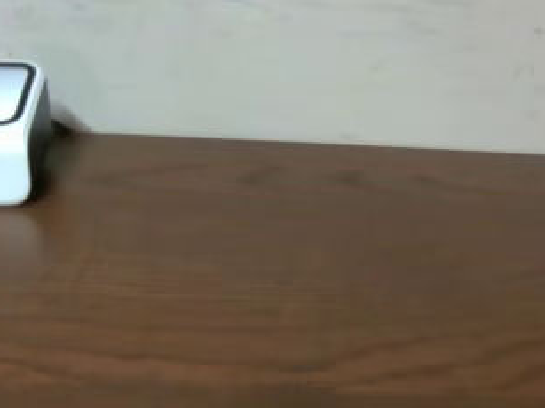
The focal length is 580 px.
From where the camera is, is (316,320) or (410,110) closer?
(316,320)

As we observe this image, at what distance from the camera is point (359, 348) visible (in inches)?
13.71

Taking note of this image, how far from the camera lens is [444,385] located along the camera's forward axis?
0.325 meters

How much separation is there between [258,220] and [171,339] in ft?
0.502

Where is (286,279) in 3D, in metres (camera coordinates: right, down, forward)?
(0.010, 0.054, 0.407)

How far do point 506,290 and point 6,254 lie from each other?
36.1 cm

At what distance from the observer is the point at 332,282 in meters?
0.405

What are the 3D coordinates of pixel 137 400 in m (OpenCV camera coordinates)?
(-0.072, 0.105, 0.304)

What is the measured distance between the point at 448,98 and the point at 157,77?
29.8 centimetres

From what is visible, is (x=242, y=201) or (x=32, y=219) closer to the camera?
(x=32, y=219)

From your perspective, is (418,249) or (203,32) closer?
(418,249)

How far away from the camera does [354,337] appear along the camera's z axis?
14.02 inches

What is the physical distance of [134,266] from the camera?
0.409m

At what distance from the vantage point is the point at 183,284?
0.394 metres

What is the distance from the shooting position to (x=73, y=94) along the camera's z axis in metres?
0.593

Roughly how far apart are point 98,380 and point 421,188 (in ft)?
1.138

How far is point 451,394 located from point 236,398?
4.75 inches

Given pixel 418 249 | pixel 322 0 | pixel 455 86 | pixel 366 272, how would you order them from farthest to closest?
1. pixel 455 86
2. pixel 322 0
3. pixel 418 249
4. pixel 366 272

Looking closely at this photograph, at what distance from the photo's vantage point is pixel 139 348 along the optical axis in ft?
1.109

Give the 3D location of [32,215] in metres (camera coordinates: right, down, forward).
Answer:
(-0.192, 0.010, 0.462)

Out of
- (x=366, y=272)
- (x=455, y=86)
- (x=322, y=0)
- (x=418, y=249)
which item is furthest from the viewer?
(x=455, y=86)

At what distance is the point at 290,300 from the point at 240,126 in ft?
0.896

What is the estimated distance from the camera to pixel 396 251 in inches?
17.51
